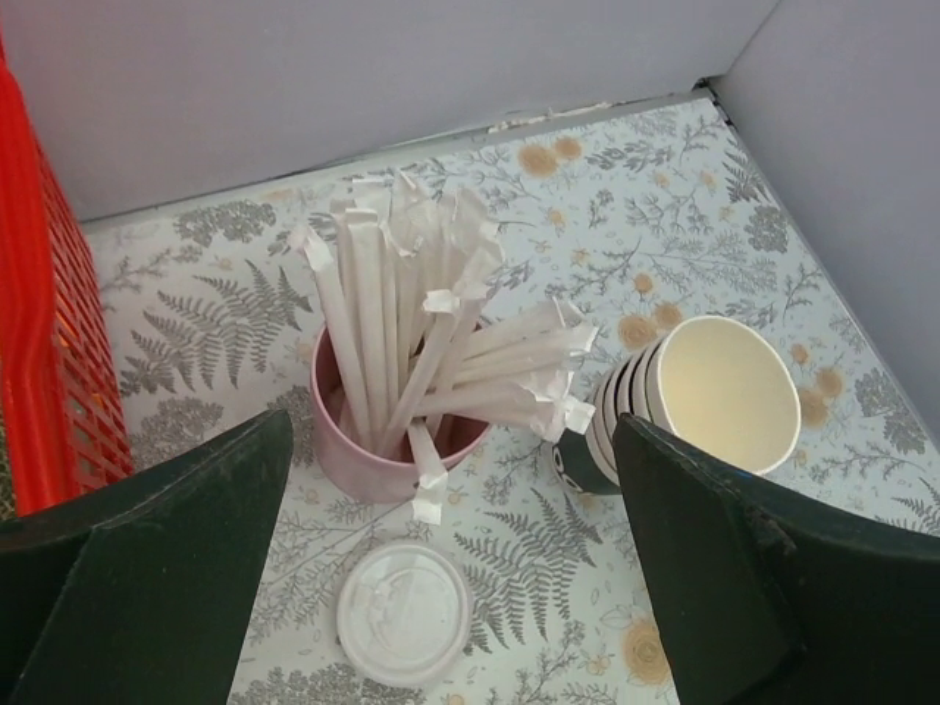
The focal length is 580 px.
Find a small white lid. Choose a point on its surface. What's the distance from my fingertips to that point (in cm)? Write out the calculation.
Where the fingertips would meet: pixel (453, 427), depth ~ 14.9 cm
Small white lid: pixel (406, 601), depth ~ 40.3 cm
Ahead = object depth - fingertip depth = 40.3 - 14.9 = 25.4 cm
Right of the fingertips ~ -3.5 cm
Down from the fingertips ~ 15.3 cm
Total distance = sqrt(ahead**2 + right**2 + down**2) = sqrt(25.4**2 + (-3.5)**2 + 15.3**2) = 29.9 cm
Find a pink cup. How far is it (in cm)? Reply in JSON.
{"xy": [373, 473], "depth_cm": 32.6}
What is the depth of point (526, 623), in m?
0.42
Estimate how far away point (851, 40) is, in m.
0.56
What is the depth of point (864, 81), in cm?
55.6
